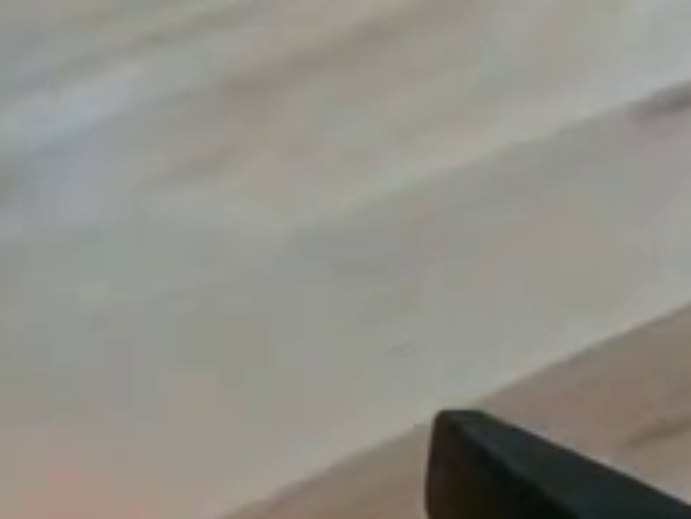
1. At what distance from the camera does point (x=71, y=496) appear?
17.8 centimeters
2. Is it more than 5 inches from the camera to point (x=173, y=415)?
yes
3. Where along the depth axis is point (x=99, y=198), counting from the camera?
17.5 centimeters
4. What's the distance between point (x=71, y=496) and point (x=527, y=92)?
11.1 centimeters
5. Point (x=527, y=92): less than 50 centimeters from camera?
yes
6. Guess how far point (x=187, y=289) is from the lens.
18.6 centimeters
